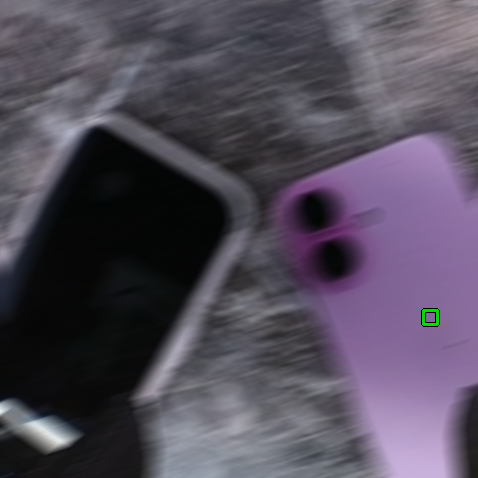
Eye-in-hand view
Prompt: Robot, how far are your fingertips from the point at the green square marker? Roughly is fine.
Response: 82 millimeters

